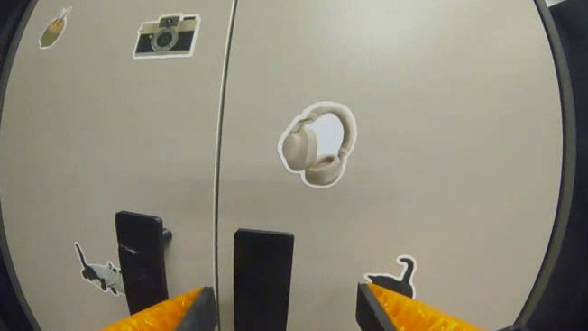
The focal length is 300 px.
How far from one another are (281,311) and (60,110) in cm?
21.4

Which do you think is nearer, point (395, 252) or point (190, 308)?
point (190, 308)

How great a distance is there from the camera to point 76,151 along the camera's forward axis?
0.520 feet

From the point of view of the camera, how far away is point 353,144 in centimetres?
16.0

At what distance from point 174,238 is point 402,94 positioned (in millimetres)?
169

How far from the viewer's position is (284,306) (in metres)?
0.140

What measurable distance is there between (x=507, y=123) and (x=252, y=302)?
0.671 ft

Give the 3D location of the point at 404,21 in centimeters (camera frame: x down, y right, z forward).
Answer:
(-10.5, 7.3, 15.6)

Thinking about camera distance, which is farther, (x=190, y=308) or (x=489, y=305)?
(x=489, y=305)

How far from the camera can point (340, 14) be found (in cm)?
15.6

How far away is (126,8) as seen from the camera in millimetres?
153

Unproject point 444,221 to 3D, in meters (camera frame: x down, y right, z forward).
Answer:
(0.040, 0.094, 0.161)

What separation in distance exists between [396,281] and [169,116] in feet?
0.595

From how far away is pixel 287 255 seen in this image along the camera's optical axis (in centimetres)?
13.8

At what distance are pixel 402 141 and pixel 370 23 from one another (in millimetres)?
85

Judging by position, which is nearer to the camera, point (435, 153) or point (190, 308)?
point (190, 308)

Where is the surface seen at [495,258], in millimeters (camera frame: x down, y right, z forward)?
(76, 144, 160)

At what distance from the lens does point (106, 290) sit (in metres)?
0.163

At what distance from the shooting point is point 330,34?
0.157 m

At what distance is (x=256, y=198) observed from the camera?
0.161m

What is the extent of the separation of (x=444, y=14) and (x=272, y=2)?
0.386 ft
